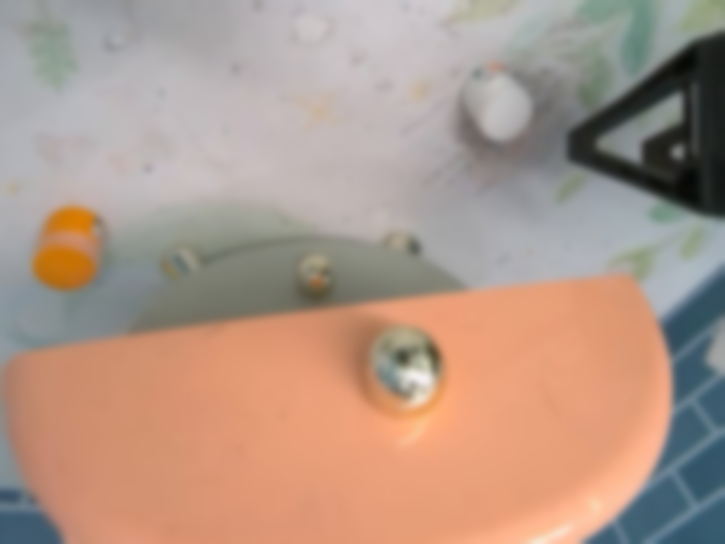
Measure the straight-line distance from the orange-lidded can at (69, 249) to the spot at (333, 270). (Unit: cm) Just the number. 14.9
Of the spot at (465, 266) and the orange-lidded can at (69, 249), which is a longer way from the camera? spot at (465, 266)
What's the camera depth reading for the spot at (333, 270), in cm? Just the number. 32.7
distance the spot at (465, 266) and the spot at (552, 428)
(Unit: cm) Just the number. 29.5
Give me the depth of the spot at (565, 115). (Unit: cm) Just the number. 36.1
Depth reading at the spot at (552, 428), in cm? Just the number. 15.3
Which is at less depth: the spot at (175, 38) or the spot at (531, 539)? spot at (531, 539)
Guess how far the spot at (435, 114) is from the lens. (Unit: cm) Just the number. 33.7
